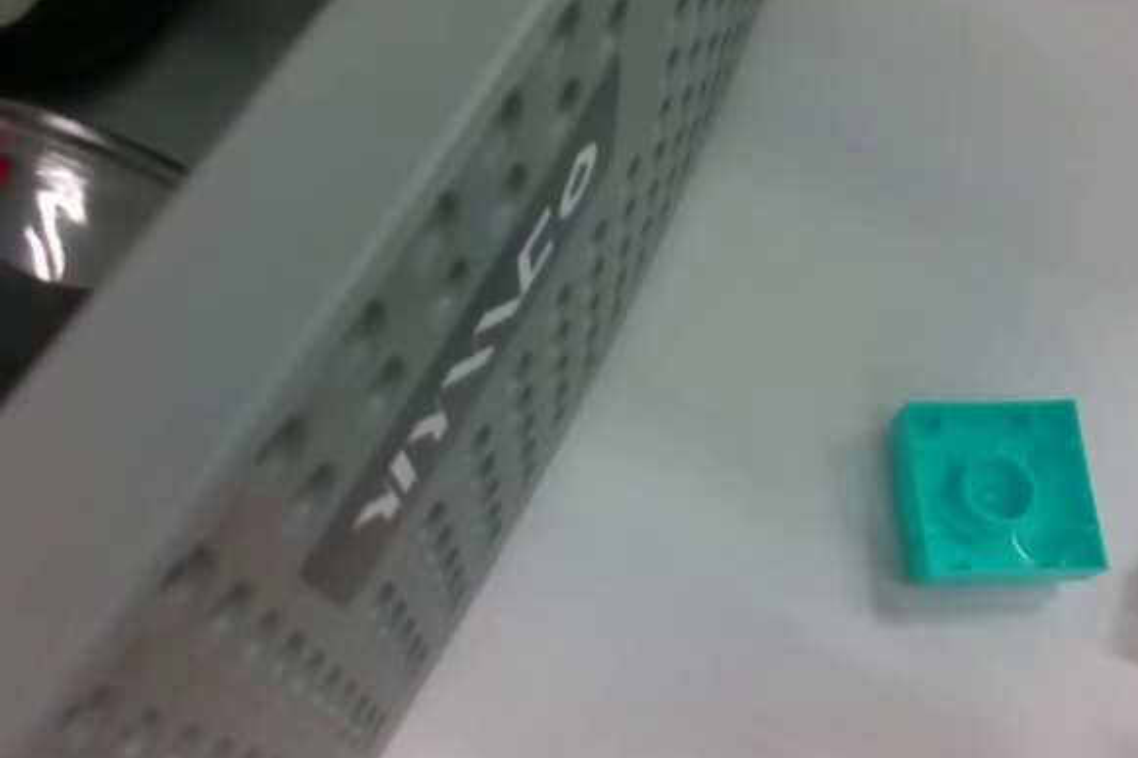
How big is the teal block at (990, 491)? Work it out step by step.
True size ~ 3.3 cm
Endpoints: (897, 494), (1092, 489)
Size in pixels = sqrt((1092 - 897)**2 + (494 - 489)**2) = 195 px
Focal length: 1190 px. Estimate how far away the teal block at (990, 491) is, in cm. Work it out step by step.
Distance = focal length * true size / size in pixels = 1190 * 3.3 / 195 = 20.1 cm
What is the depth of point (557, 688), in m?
0.203
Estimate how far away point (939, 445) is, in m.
0.216
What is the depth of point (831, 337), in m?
0.231
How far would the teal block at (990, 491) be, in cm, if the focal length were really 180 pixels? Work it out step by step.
Distance = focal length * true size / size in pixels = 180 * 3.3 / 195 = 3.0 cm
